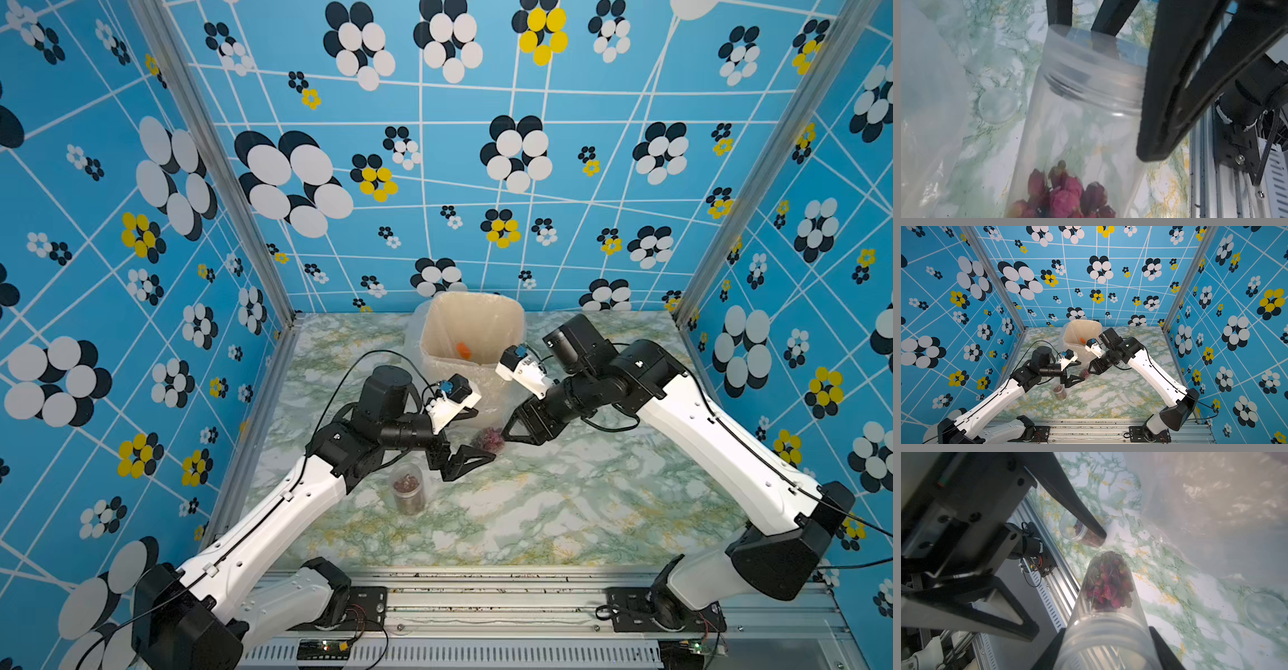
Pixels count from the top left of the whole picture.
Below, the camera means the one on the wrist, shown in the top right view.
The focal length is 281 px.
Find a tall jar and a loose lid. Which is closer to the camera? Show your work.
Tall jar: pixel (1075, 151), depth ≈ 10.8 cm
Loose lid: pixel (998, 106), depth ≈ 43.3 cm
Compare the depths: 10.8 < 43.3
Closer: tall jar
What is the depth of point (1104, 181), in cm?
11.1
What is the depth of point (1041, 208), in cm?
11.8
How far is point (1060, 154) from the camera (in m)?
0.110
